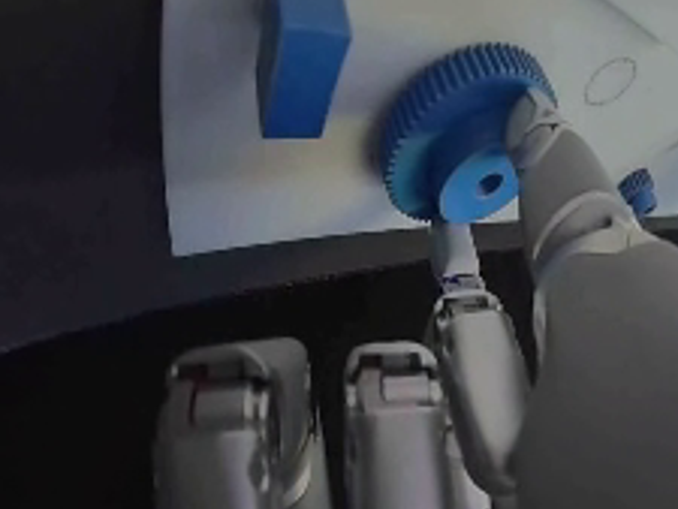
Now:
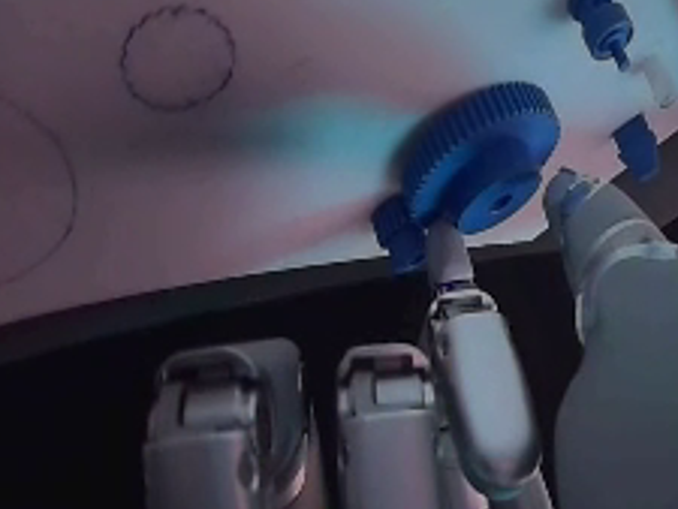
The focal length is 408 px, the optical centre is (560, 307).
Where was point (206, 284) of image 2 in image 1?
[514, 225]
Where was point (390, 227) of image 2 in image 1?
[636, 189]
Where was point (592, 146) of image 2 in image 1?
out of view
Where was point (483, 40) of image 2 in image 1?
out of view
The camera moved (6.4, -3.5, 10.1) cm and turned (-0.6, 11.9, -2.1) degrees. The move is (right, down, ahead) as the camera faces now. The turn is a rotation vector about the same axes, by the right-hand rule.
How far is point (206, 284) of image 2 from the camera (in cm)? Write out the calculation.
In image 1: (514, 225)
Lens distortion: too large to triangulate
Estimated depth ≈ 12.3 cm
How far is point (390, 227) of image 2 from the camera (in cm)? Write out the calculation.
In image 1: (636, 189)
Lens distortion: too large to triangulate
Estimated depth ≈ 15.1 cm
